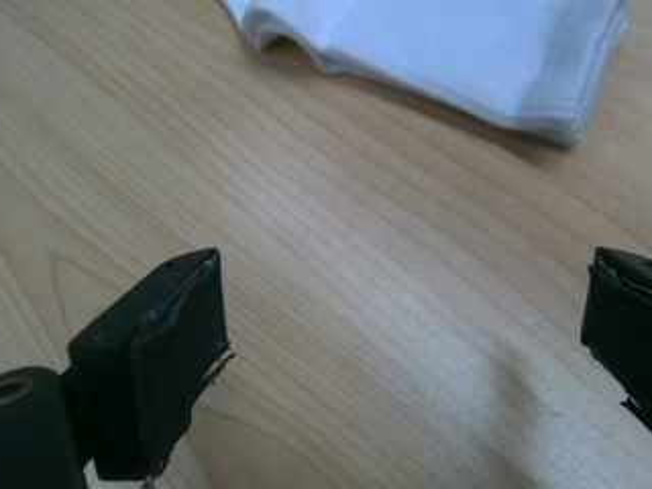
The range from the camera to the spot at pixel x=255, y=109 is 18 centimetres.
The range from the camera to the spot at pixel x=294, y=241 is 15 centimetres.
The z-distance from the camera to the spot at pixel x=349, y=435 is 12 centimetres.
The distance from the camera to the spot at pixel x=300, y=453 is 12 centimetres.
